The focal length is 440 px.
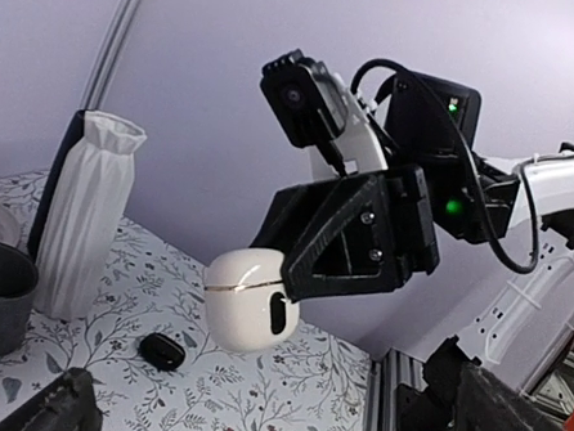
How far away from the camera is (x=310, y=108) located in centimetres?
24.0

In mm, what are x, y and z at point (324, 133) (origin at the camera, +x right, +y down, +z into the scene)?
(22, -47, 246)

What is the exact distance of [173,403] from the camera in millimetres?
443

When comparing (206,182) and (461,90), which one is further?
(206,182)

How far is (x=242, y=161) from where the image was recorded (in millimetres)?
773

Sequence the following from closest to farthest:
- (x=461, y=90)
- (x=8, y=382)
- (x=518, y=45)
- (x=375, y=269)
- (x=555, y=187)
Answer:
(x=375, y=269) → (x=461, y=90) → (x=8, y=382) → (x=555, y=187) → (x=518, y=45)

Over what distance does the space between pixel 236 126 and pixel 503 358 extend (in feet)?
2.175

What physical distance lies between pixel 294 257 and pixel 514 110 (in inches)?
24.40

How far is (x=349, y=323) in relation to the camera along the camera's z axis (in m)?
0.794

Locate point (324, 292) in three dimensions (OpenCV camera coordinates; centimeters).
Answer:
(1.8, 3.7, 20.9)

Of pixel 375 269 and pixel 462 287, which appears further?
pixel 462 287

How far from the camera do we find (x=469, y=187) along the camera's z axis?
32.1cm

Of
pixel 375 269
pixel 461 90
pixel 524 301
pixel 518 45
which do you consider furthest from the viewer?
pixel 518 45

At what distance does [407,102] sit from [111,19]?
2.204 ft

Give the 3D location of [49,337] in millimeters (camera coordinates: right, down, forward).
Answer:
(-264, 142, 432)

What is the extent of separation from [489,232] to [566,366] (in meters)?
1.056

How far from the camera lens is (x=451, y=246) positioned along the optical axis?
0.726 metres

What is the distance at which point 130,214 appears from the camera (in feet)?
2.780

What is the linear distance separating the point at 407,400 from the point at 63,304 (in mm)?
509

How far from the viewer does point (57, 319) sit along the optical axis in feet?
1.516

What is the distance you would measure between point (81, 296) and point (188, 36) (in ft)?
1.677

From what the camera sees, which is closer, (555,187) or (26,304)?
(26,304)

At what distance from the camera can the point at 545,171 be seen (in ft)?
1.268
